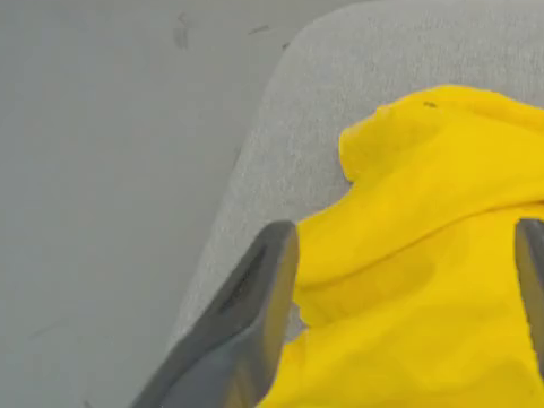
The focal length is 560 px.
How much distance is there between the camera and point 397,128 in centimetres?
25.5

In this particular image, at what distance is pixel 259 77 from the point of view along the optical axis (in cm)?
88.0

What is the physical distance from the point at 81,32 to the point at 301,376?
3.283ft

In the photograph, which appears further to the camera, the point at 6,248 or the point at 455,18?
the point at 6,248

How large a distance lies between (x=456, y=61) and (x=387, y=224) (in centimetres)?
17.7

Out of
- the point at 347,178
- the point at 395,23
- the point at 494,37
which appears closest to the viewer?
the point at 347,178

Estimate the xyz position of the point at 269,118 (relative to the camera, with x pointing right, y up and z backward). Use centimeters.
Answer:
(-0.1, 5.8, -37.3)

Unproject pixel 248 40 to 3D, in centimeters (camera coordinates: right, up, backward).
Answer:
(-3.7, 27.4, -94.0)

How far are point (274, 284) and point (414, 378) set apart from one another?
0.386 feet

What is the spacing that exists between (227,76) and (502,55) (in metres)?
0.63

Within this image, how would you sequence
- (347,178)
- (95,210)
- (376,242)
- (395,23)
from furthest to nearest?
(95,210), (395,23), (347,178), (376,242)

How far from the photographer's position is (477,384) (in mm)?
185

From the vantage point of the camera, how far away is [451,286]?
0.603 feet

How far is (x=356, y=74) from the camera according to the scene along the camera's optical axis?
359 mm

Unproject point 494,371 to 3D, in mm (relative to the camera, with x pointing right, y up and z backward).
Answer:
(77, -59, -182)

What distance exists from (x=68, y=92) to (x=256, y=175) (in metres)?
0.73

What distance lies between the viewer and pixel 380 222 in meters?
0.21

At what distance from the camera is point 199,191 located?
2.634 ft

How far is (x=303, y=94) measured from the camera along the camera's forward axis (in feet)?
1.22

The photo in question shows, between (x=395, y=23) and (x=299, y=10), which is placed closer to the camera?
(x=395, y=23)

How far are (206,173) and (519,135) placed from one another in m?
0.63

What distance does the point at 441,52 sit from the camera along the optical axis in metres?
0.34

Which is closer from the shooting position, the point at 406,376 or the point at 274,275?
the point at 274,275
